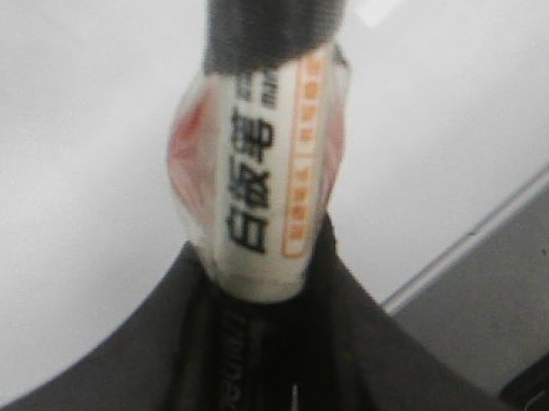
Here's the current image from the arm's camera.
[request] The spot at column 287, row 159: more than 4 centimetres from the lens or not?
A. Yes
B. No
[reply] A
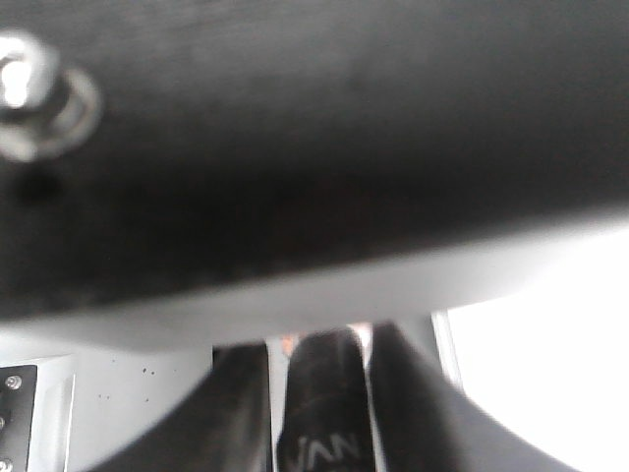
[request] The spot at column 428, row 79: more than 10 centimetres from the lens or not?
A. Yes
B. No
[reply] B
